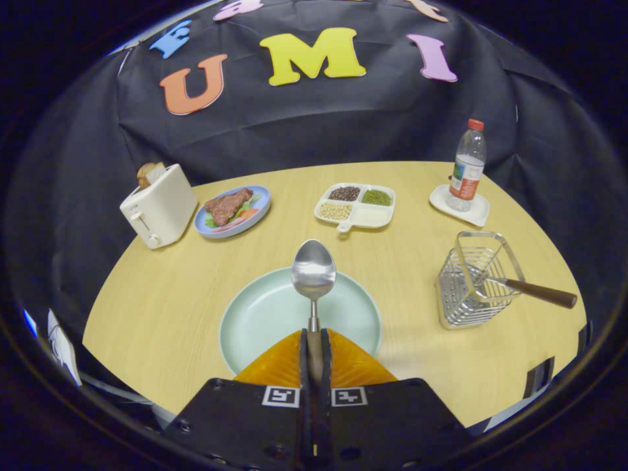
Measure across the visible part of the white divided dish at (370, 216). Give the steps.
Real span ~ 16.5 cm
Opposite edges: (314, 207), (394, 207)
Span in the image = 394 - 314 = 80 px
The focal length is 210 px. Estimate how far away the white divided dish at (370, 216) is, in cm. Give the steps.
Distance = focal length * real span / span in the image = 210 * 16.5 / 80 = 43.3 cm
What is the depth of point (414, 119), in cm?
62.5
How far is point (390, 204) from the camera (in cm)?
42.2
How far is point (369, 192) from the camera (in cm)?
46.2
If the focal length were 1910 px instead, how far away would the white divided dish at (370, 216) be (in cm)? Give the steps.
Distance = focal length * real span / span in the image = 1910 * 16.5 / 80 = 393.9 cm
